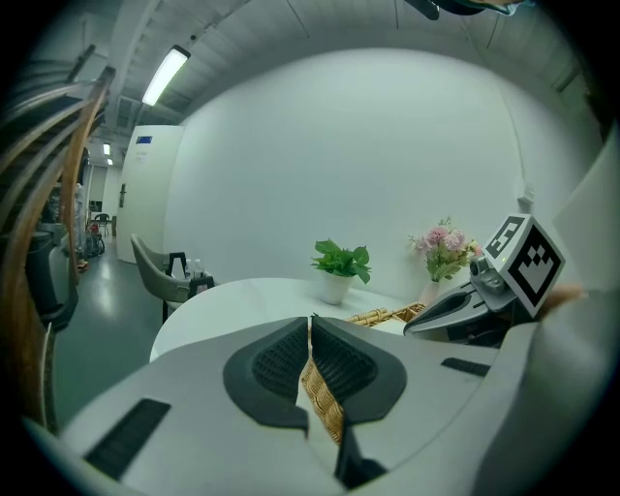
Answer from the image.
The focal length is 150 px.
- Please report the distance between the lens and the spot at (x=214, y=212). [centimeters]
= 95.1
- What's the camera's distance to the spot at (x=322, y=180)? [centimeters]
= 62.8
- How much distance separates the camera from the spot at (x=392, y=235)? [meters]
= 0.528
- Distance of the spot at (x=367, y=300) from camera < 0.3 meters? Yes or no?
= No
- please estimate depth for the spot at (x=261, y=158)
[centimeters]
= 76.2
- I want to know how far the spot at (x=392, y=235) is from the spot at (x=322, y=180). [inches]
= 15.2
